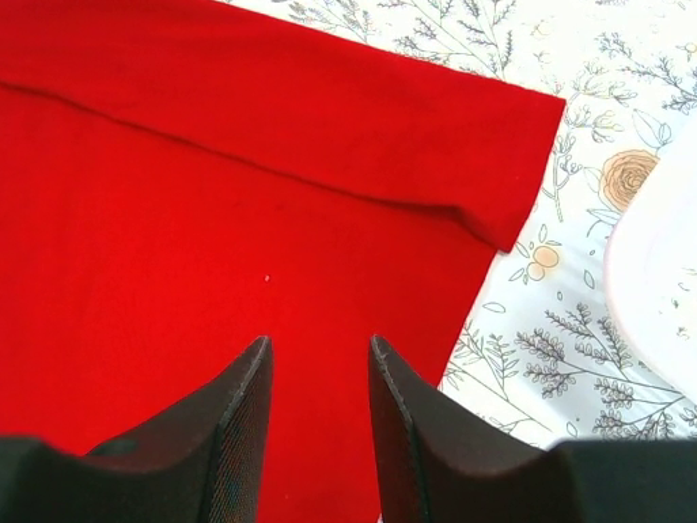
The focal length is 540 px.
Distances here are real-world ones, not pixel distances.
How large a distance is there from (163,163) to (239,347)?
11.9cm

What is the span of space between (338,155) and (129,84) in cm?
14.1

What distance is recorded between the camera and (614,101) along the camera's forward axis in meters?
0.308

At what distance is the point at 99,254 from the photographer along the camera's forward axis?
0.297 m

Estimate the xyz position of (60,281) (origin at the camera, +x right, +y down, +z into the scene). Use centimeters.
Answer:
(-16.3, 1.2, 29.4)

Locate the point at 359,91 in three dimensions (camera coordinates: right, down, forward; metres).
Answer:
(0.006, -0.098, 0.314)

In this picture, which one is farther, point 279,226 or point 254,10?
point 254,10

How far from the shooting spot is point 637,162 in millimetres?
297

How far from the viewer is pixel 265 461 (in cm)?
26.0

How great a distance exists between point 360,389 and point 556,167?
16.1cm

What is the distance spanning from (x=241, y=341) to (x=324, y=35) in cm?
19.0

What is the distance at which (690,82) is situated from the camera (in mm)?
308

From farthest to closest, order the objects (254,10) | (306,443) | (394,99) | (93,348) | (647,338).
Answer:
(254,10), (394,99), (93,348), (306,443), (647,338)

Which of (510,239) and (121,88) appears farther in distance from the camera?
(121,88)

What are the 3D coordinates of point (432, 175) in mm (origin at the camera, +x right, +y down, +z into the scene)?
(45, -46, 292)

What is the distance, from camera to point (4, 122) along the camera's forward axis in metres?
0.325

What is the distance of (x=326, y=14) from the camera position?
336 millimetres

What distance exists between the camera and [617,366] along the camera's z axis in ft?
0.877

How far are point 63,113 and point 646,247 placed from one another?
323mm

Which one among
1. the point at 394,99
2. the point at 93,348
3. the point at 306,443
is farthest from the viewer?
the point at 394,99

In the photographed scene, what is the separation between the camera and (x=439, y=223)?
11.41 inches

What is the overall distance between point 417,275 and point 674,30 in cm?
21.0

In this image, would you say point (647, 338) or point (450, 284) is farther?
point (450, 284)
